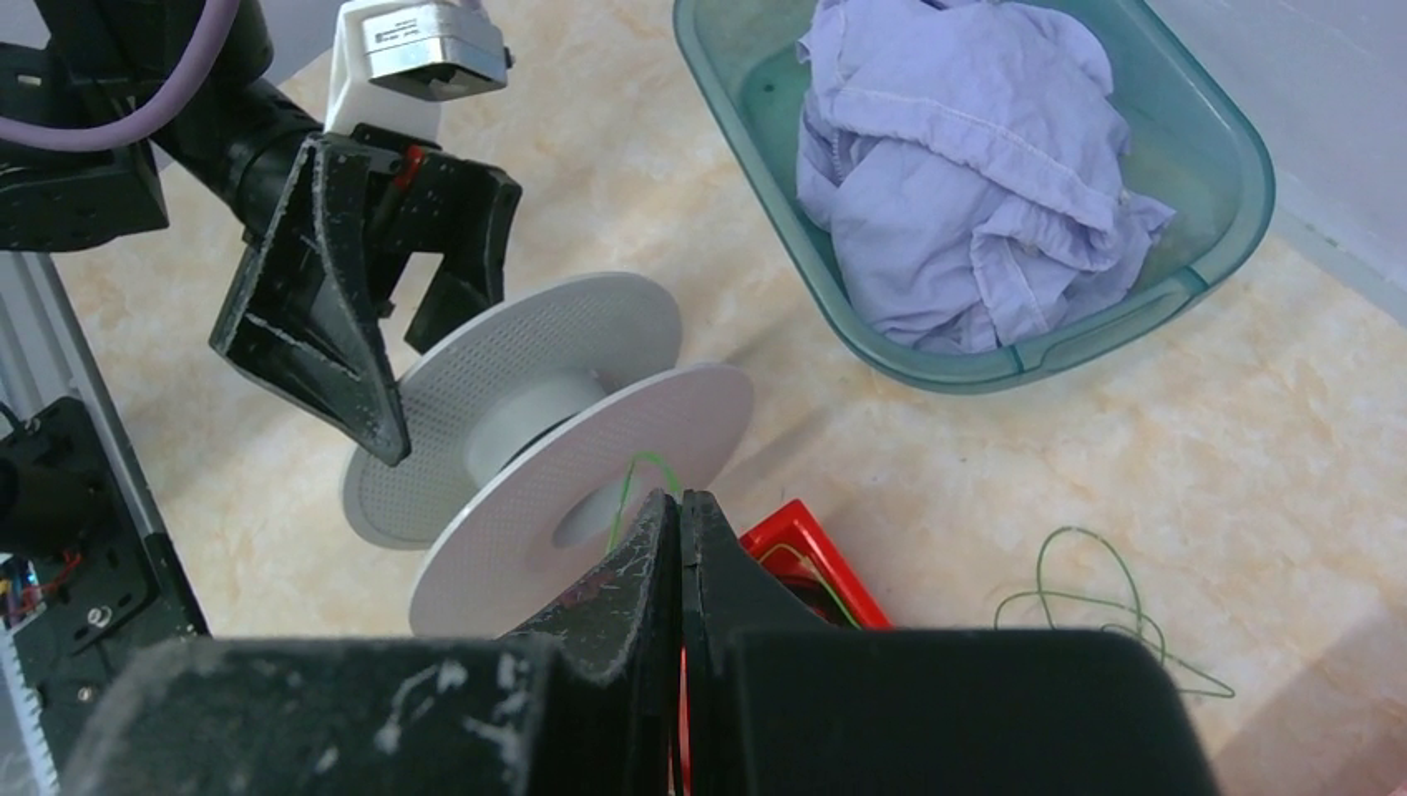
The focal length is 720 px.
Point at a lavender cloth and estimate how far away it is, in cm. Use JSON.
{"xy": [964, 131], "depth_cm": 40.6}
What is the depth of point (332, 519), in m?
0.495
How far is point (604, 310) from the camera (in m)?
0.318
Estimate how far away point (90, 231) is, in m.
0.307
